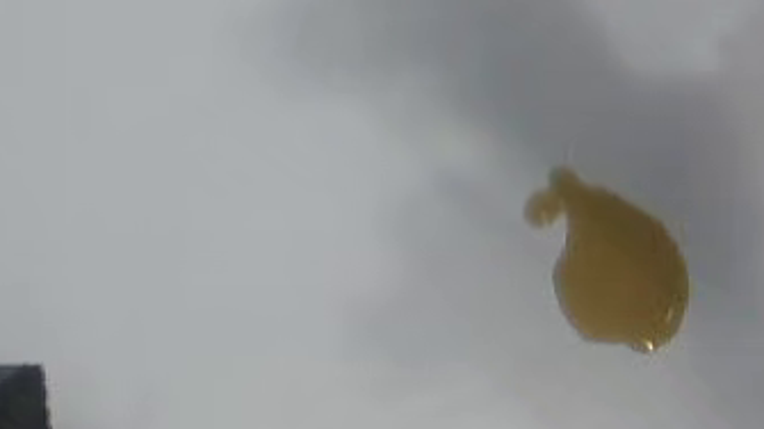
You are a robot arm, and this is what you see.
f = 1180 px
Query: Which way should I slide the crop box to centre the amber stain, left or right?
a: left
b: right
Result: b
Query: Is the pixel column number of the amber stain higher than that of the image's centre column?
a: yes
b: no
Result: a
